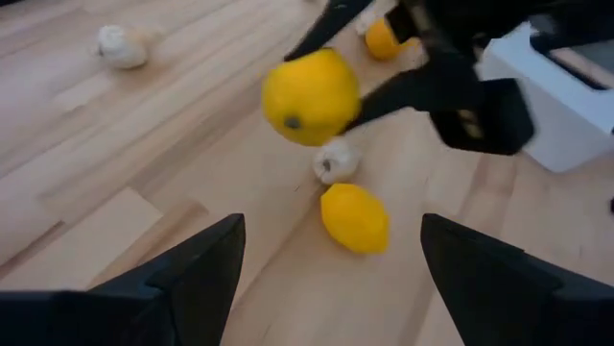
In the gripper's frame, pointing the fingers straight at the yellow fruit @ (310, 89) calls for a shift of 0.010 meters left and 0.044 meters up.
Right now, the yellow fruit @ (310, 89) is 0.066 meters from the gripper tips.
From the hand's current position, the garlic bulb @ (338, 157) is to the right.
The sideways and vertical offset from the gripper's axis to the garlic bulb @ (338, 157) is 0.016 meters right and 0.027 meters down.
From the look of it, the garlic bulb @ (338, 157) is 0.287 meters from the camera.
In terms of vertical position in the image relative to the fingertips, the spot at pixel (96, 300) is further down.
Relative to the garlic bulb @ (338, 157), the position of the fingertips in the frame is lower.
